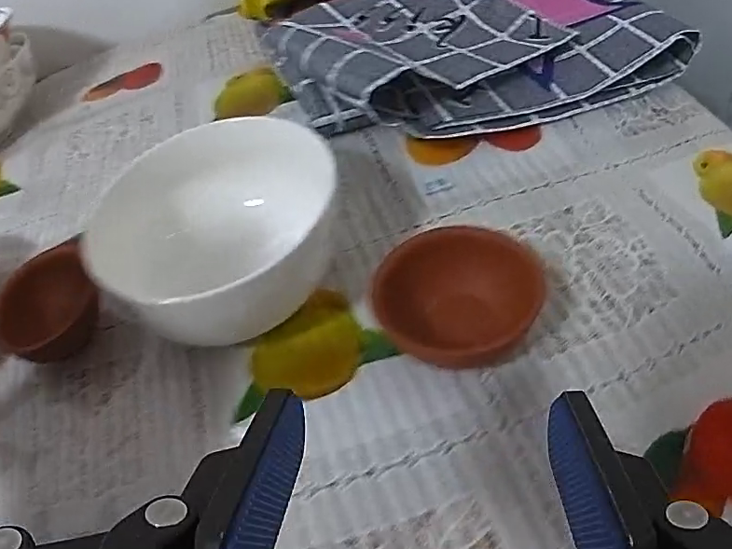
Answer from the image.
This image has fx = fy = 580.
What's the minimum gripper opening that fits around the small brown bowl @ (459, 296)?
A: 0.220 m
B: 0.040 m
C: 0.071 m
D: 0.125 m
C
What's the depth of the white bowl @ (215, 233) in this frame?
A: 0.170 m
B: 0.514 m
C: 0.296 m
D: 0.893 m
C
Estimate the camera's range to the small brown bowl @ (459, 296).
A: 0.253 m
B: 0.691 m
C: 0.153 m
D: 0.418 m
A
